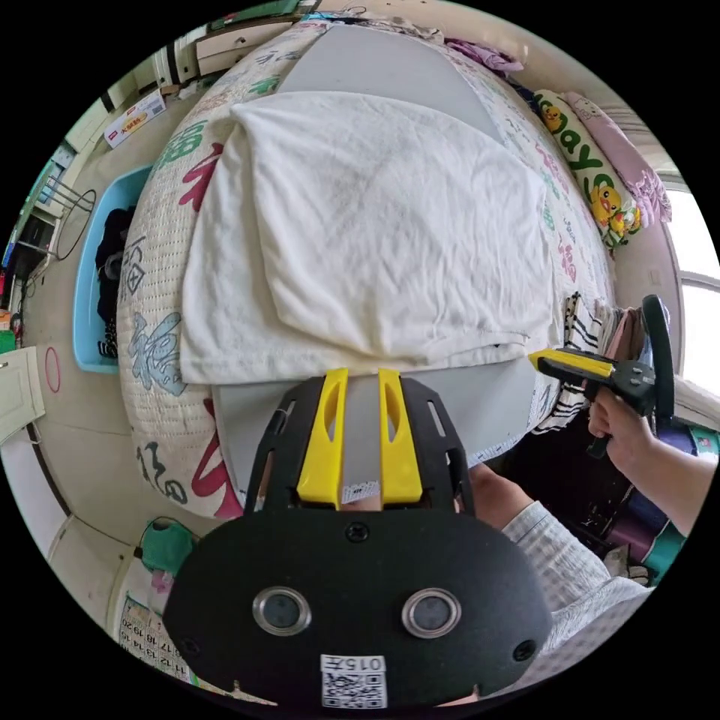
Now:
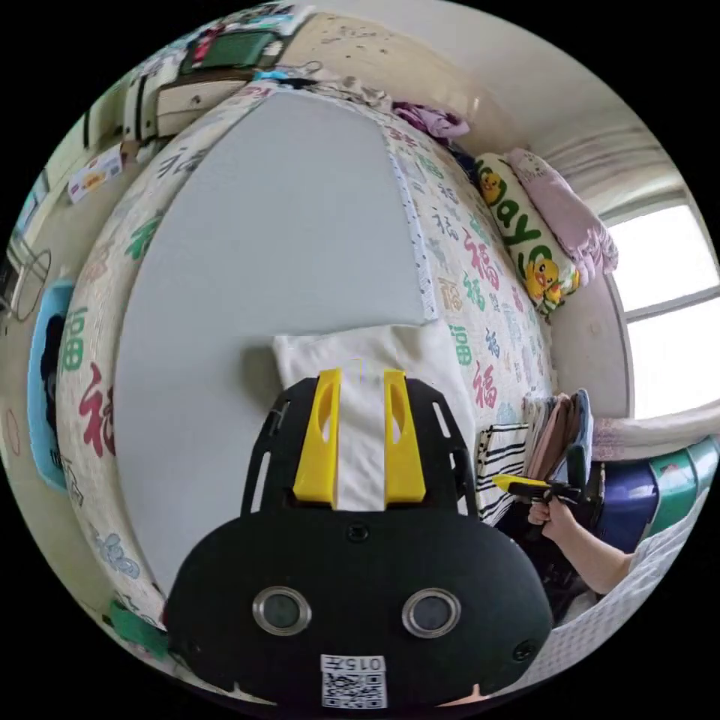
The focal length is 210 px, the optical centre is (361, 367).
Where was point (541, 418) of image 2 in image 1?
[611, 324]
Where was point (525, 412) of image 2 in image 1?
[597, 313]
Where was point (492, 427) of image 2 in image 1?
[577, 294]
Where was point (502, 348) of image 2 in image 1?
[577, 239]
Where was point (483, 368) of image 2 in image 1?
[564, 243]
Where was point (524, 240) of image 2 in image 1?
[588, 167]
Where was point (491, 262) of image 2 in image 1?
[560, 172]
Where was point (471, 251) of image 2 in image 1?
[542, 155]
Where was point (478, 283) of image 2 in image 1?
[551, 178]
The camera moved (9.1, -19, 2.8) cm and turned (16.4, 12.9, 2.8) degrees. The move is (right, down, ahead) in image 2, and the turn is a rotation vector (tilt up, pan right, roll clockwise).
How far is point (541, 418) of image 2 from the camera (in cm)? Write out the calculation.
Same point in image 1: (611, 324)
Lens distortion: too large to triangulate
Depth ≈ 48.7 cm
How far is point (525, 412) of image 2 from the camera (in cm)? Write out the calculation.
Same point in image 1: (597, 313)
Lens distortion: too large to triangulate
Depth ≈ 50.9 cm
